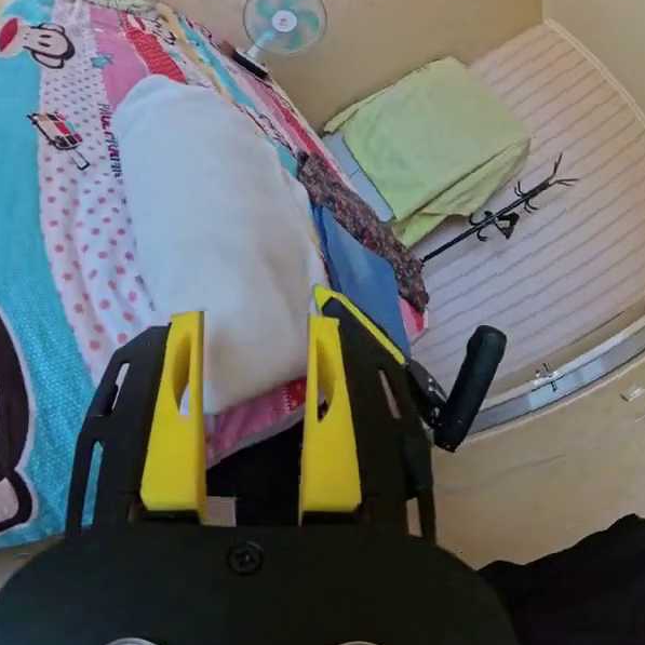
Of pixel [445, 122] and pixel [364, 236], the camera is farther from pixel [445, 122].
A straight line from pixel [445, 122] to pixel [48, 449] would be 7.6ft long.
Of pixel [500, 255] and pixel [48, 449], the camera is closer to pixel [48, 449].
